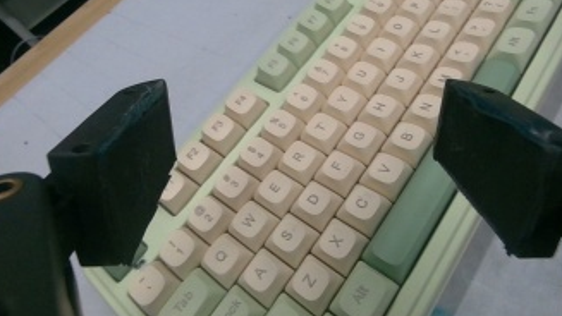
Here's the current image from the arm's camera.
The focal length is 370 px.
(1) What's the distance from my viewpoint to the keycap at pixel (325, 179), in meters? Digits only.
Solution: 0.170
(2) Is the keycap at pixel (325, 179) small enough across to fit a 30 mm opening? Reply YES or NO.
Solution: YES
